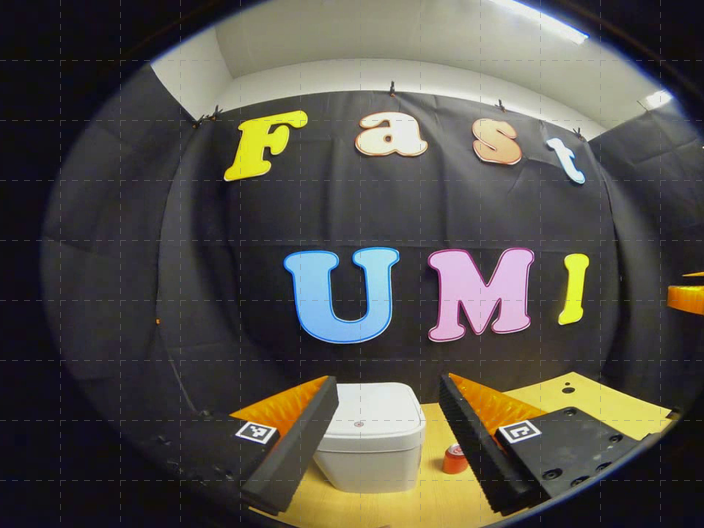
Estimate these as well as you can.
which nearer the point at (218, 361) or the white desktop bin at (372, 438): The white desktop bin at (372, 438)
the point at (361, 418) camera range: 0.293 meters
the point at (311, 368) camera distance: 0.703 meters
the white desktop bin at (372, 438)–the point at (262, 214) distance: 0.695 meters
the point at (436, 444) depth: 0.433 meters
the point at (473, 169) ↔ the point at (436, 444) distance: 0.959 meters
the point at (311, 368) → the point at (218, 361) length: 0.335 meters
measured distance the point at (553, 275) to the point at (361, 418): 0.783 meters
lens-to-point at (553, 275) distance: 0.591 meters
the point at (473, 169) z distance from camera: 0.628 meters
